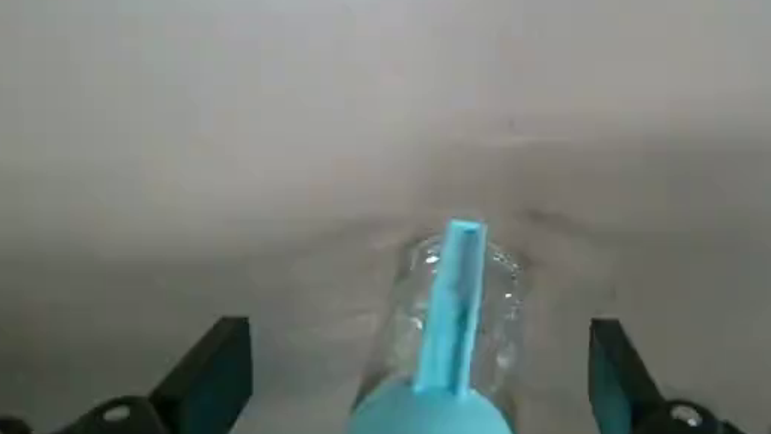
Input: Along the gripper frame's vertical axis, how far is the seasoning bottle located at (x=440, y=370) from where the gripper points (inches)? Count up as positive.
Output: -1.7
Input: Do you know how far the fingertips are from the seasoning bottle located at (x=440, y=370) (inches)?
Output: 2.9
